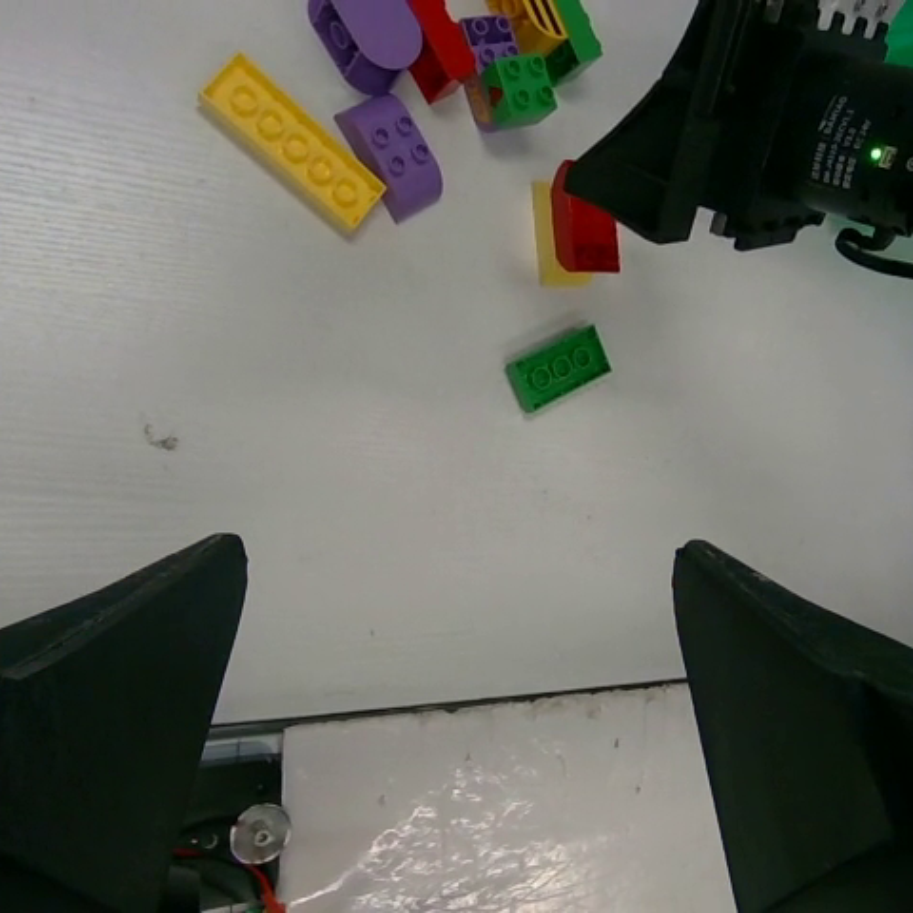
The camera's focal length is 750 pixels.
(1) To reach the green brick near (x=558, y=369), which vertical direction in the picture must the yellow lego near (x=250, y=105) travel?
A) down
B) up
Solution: A
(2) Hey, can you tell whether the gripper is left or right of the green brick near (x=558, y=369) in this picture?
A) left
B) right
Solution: A
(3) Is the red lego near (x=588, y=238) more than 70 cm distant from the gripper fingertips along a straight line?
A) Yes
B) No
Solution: B
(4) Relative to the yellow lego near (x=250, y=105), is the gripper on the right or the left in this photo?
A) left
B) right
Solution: B
